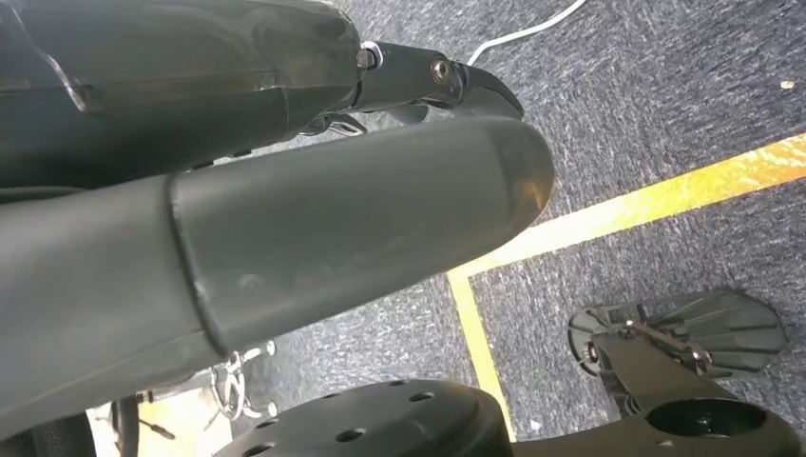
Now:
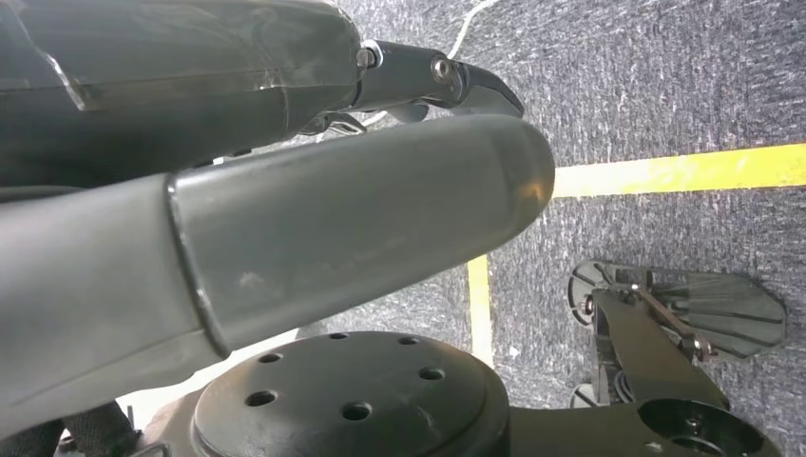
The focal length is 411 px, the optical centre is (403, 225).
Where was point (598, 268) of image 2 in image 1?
[591, 314]
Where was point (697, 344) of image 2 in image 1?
[695, 355]
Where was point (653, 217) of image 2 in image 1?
[626, 253]
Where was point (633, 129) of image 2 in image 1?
[583, 179]
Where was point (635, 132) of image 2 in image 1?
[586, 181]
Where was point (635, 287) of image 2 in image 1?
[630, 322]
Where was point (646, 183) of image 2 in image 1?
[610, 223]
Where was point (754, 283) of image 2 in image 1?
[737, 293]
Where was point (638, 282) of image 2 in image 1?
[632, 318]
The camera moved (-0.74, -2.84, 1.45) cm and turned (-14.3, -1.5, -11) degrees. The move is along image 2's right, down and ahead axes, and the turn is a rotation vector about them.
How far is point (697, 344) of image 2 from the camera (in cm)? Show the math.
In image 1: (695, 355)
Lens distortion: small
Without the rotation = (695, 355) rotated by (14.3, 1.5, 11) degrees = (673, 301)
Parallax in y = 301 - 344 = -43 px
Pixels from centre = 301 - 225 = 76 px
Depth = (focal length * move down - pixels from centre * move ahead) / parallax = (411 * (-2.84) - 76 * 1.45) / (-43) = (-1167.24 - 110.2) / (-43) = -1277.44 / (-43) = 29.7 cm
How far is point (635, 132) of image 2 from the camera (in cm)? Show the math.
In image 1: (586, 181)
Lens distortion: small
Without the rotation = (586, 181) rotated by (14.3, 1.5, 11) degrees = (624, 112)
Parallax in y = 112 - 132 = -20 px
Pixels from centre = 112 - 225 = -113 px
Depth = (focal length * move down - pixels from centre * move ahead) / parallax = (411 * (-2.84) - (-113) * 1.45) / (-20) = (-1167.24 - (-163.85)) / (-20) = -1003.39 / (-20) = 50.2 cm
